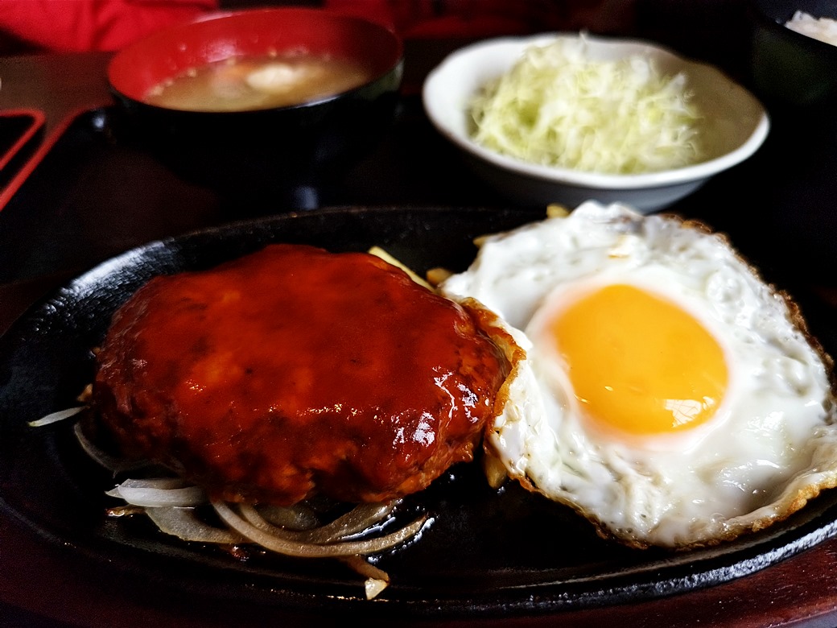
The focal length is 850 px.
<question>Is the camera more than 5 in away from the dark bowl @ (x=270, y=128)?</question>
<answer>yes</answer>
<question>What's the distance to the miso soup @ (x=257, y=82) from the camera position? Use a full sentence.</question>
<answer>The distance from the camera to the miso soup @ (x=257, y=82) is 14.0 in.</answer>
<question>Measured from the camera, is the hamburger steak patty @ (x=297, y=378) farther than the shredded cabbage @ (x=587, y=112)?</question>
<answer>no</answer>
<question>How far is it from the spot at pixel (x=637, y=477) over to the shredded cabbage @ (x=587, y=112)? Use a full sentence.</question>
<answer>The 3D distance between the spot at pixel (x=637, y=477) and the shredded cabbage @ (x=587, y=112) comes to 7.9 in.</answer>
<question>how much farther is the spot at pixel (x=692, y=146) compared to the spot at pixel (x=583, y=336)
Use a full sentence.</question>
<answer>The spot at pixel (x=692, y=146) is more remote from the camera than the spot at pixel (x=583, y=336) by 4.1 in.</answer>
<question>How far into the scene is the spot at pixel (x=294, y=140), counting from the camera? Use a full sentence.</question>
<answer>The camera sees the spot at pixel (x=294, y=140) at a depth of 12.5 in.</answer>
